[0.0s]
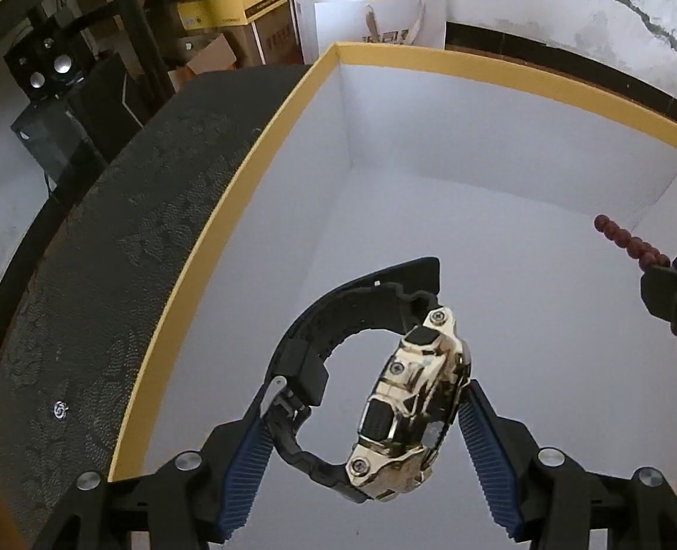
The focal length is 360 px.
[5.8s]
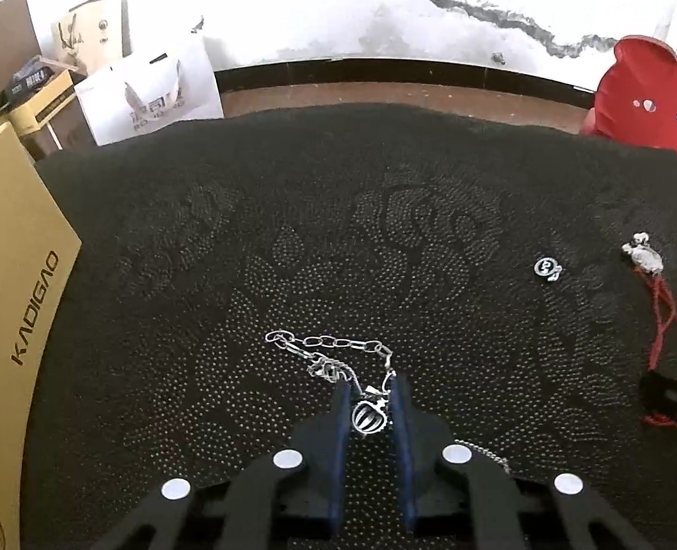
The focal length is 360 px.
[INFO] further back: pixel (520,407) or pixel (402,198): pixel (402,198)
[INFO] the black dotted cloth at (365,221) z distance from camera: 20.6 cm
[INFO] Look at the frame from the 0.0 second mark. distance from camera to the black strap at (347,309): 12.2 cm
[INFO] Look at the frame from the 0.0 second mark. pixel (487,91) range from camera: 17.9 cm
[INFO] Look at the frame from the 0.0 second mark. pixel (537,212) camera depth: 23.1 cm
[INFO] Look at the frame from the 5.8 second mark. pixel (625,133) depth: 46.4 cm
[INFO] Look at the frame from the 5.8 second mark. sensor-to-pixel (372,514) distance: 11.6 cm
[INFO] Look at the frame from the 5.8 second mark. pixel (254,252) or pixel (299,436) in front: pixel (299,436)
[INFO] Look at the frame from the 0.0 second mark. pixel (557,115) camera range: 17.2 cm
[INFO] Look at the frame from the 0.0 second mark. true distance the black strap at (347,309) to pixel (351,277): 10.2 cm
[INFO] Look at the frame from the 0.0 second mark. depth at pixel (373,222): 24.0 cm
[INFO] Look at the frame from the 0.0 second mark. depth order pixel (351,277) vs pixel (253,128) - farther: pixel (253,128)
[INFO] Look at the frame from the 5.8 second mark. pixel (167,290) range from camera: 18.4 cm
